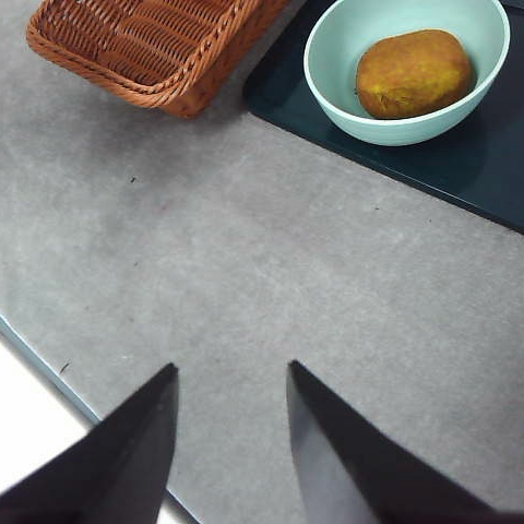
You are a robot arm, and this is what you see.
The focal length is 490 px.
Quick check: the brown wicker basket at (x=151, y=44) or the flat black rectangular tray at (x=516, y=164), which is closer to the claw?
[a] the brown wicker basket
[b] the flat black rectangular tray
b
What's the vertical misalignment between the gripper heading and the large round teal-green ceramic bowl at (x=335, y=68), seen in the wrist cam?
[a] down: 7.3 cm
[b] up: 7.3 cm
b
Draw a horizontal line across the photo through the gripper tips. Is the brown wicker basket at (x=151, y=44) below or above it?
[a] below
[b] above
b
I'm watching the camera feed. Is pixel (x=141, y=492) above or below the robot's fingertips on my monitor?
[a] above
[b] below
b
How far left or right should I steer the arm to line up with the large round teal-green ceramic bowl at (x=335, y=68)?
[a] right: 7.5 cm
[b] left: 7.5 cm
a
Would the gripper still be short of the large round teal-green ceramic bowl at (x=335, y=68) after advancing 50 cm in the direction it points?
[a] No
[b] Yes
a
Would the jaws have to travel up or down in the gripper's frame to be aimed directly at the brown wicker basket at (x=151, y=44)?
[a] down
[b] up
b
